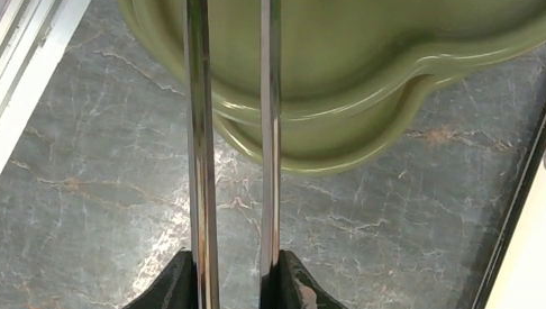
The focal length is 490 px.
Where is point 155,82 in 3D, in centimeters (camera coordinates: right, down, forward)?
(-8.6, -5.2, 35.5)

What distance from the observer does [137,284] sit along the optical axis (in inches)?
13.86

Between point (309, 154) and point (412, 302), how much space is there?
13.4 cm

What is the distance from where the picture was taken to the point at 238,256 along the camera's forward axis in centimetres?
35.4

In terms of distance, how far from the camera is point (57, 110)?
355 mm

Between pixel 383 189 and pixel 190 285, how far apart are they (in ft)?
0.852

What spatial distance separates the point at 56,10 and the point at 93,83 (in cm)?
6.7

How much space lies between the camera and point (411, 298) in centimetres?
35.5

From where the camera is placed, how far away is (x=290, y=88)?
8.51 inches

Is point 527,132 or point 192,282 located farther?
point 527,132

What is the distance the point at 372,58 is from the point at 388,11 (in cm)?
2.2

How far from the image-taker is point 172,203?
0.354 m

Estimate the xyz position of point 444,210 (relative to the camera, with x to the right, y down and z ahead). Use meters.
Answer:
(0.123, 0.041, 0.356)

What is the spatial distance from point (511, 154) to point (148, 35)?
271mm

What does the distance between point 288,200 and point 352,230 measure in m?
0.052

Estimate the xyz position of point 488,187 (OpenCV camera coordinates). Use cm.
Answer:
(15.4, 2.4, 35.7)

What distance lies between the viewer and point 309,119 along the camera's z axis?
0.213 meters

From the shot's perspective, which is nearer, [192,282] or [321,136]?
[192,282]

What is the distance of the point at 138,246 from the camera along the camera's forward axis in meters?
0.353

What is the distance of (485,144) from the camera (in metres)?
0.358
